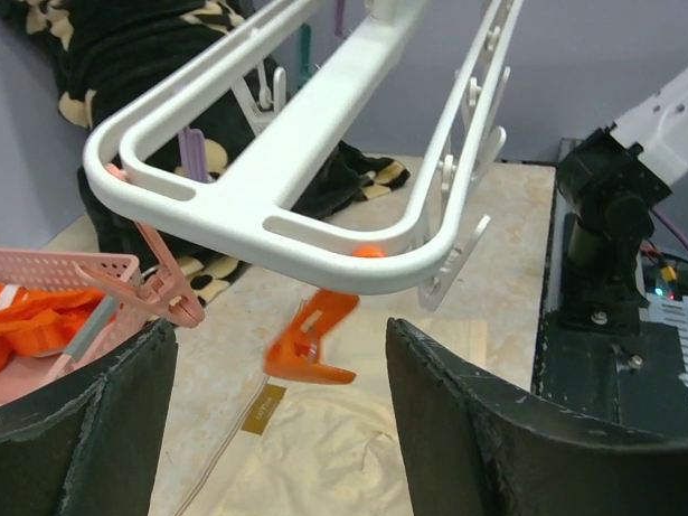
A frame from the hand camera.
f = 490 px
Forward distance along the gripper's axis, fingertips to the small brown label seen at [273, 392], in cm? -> 13.4
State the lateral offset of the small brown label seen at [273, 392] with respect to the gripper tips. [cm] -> left 0.6
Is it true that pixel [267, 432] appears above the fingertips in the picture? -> no
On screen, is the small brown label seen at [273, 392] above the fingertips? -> no
